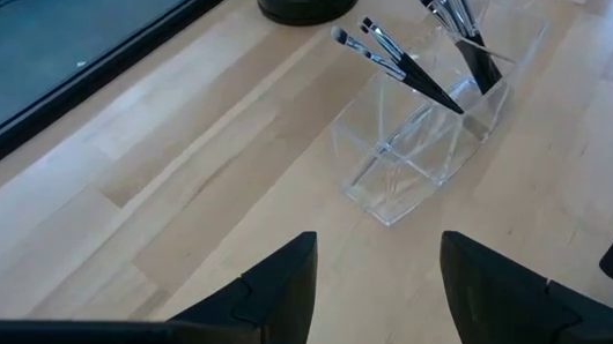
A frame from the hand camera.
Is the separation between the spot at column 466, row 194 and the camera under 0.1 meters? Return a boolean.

false

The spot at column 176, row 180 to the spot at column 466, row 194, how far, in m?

approx 0.244 meters

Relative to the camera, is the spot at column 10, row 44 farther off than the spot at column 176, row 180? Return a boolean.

true

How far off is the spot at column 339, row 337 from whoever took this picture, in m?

Roughly 0.239 meters.

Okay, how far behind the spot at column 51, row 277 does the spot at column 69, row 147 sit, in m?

Around 0.082 meters, I think.

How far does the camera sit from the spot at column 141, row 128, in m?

Estimated at 0.380 meters.

